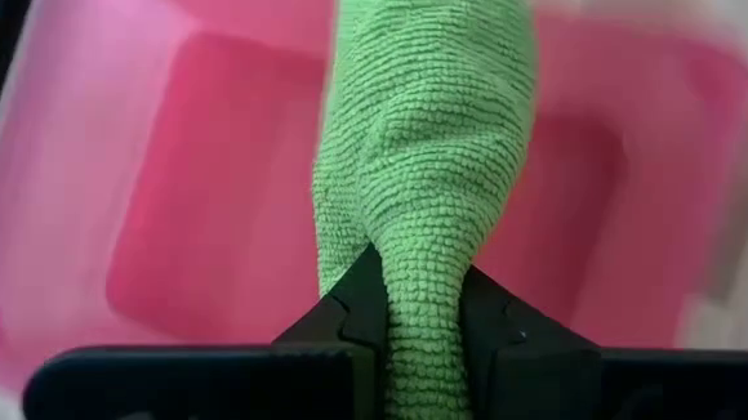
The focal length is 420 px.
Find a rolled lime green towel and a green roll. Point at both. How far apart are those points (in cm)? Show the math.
Rolled lime green towel: pixel (427, 124), depth ≈ 9.1 cm
Green roll: pixel (415, 277), depth ≈ 7.7 cm
Difference in the image plane ≈ 3.1 cm
Depth difference = 9.1 − 7.7 = 1.4 cm
Distance = √(difference in the image plane² + depth difference²) = √(3.1² + 1.4²) = 3.4 cm
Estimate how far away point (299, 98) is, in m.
0.204
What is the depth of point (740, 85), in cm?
15.7
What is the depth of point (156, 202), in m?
0.224
